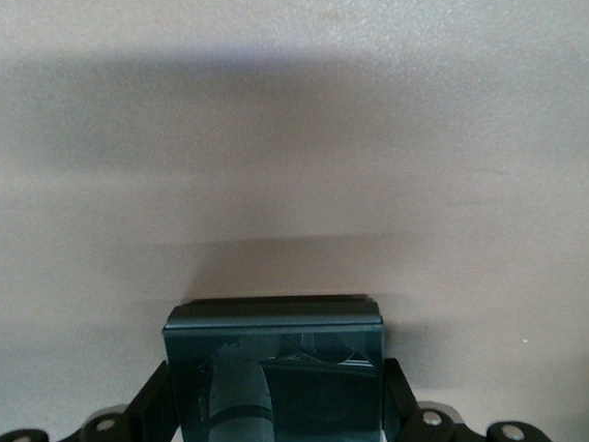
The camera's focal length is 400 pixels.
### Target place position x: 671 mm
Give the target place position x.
671 mm

### Based on this photo, what's the distance between pixel (362, 211) and pixel (405, 351), in m? No need to be exact.
About 0.06 meters.

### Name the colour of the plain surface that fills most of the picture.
The surface is a pale beige-grey.

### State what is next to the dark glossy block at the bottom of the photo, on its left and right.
A black arm with round, light-coloured fasteners is on each side of the block.

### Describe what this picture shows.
A dark, glossy gripper part with black arms on both sides is seen at the bottom edge, against a plain, pale greyish surface with soft shadows and no other distinct objects.

